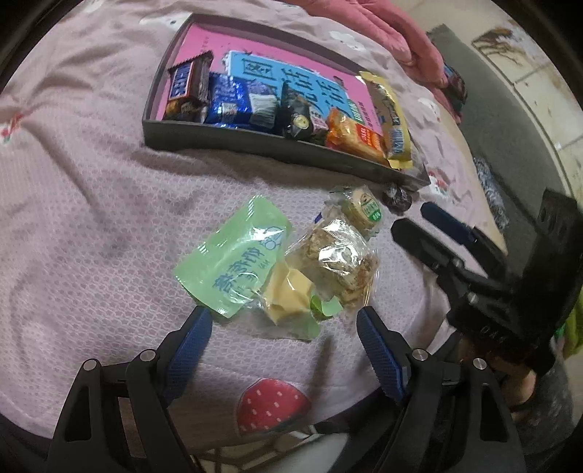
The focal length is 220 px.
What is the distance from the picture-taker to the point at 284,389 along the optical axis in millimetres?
125

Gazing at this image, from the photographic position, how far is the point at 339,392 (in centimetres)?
14.2

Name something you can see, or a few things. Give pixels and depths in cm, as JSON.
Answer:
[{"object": "flat green foil pouch", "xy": [233, 256], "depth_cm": 12.8}]

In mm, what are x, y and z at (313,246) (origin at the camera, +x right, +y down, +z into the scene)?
(18, -2, 148)

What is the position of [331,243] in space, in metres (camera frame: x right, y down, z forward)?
(0.029, -0.003, 0.148)

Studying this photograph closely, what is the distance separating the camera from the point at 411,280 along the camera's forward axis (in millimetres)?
203

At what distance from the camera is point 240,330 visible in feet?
0.395

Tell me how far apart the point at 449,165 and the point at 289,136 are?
0.459m

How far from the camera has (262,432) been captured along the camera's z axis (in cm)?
11.7

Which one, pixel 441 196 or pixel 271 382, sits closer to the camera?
pixel 271 382

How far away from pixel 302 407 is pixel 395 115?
0.269 m

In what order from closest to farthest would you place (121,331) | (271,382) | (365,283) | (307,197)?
(121,331), (271,382), (365,283), (307,197)

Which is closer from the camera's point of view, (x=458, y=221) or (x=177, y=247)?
(x=177, y=247)

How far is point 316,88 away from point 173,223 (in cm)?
23.4

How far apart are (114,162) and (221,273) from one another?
0.306 feet

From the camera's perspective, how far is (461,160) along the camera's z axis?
436 millimetres

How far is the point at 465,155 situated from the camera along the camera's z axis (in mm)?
703

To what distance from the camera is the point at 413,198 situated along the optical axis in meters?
0.251
